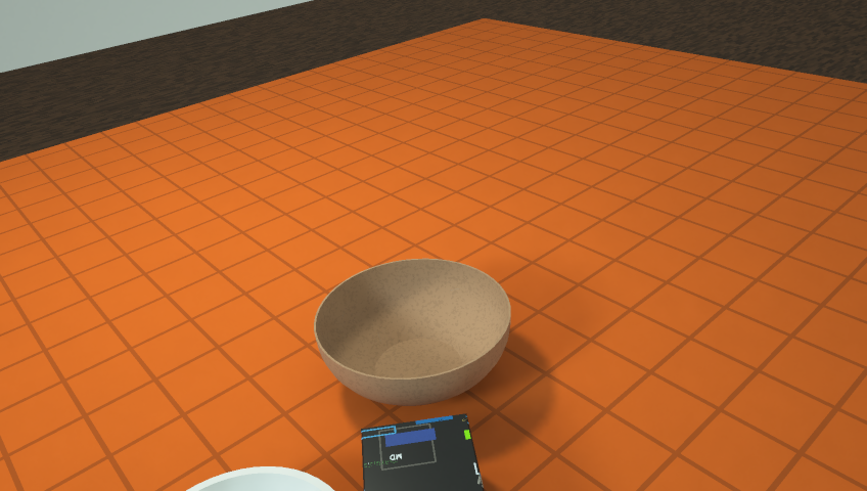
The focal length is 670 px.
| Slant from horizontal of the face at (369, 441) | 0° |
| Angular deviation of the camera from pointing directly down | 59° |
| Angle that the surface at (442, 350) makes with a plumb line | 90° |
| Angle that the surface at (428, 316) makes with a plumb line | 52° |
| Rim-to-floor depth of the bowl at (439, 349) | 0.045 meters |
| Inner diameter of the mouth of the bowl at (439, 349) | 0.119 meters |
